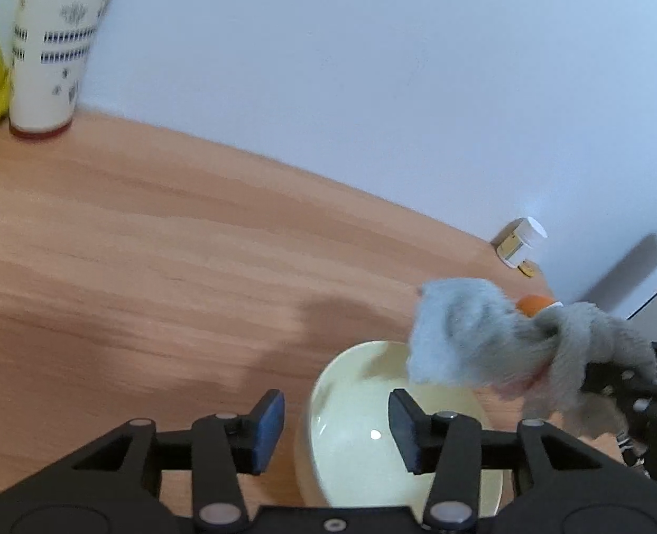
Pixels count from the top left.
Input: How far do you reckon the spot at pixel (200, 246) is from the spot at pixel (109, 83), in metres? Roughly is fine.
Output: around 0.21m
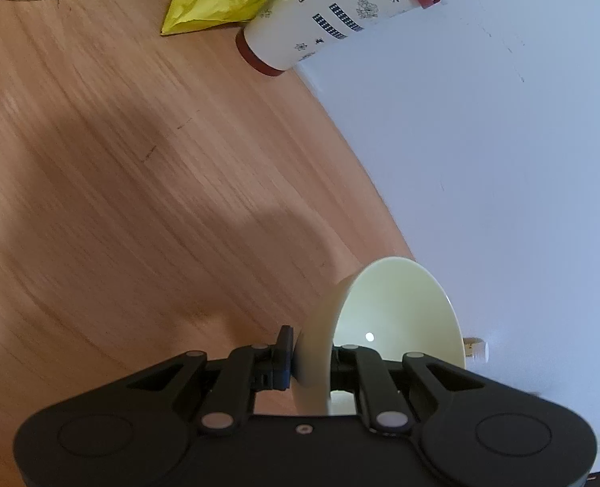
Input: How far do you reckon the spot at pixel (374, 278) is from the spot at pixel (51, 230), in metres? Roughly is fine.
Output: around 0.18m
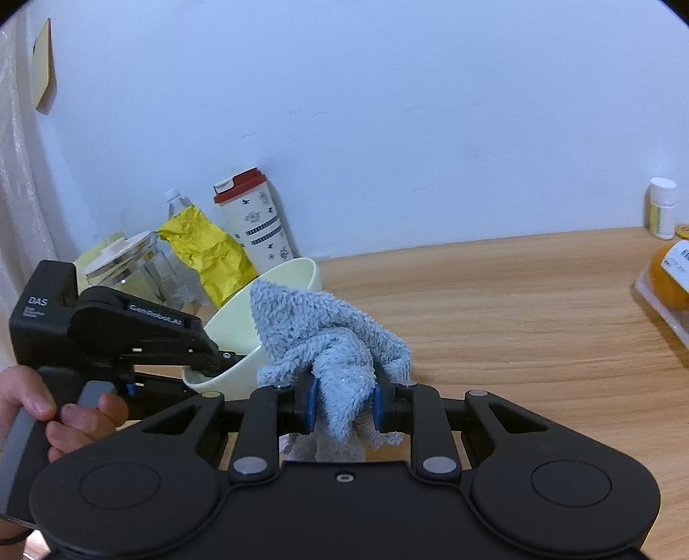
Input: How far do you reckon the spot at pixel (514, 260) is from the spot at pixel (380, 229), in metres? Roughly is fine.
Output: around 0.20m
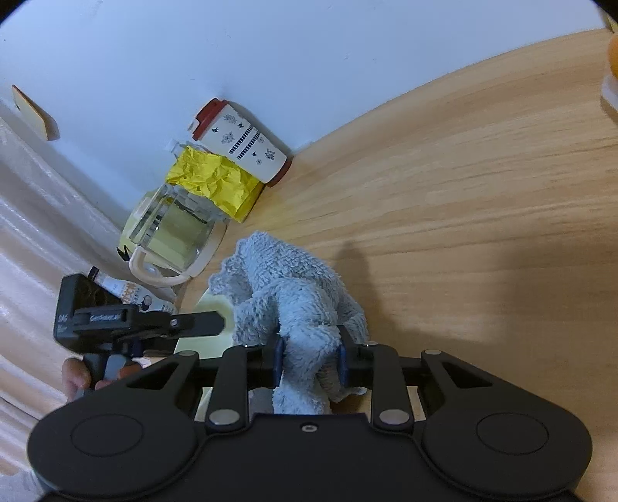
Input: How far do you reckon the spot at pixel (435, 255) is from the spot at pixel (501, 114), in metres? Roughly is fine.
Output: around 0.14m
